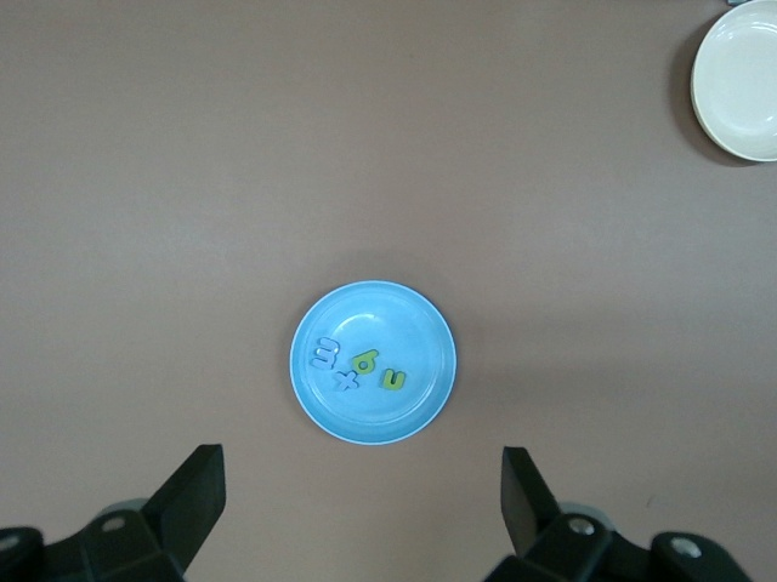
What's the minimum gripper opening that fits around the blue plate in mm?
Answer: 200 millimetres
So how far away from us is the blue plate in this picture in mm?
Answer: 582 millimetres
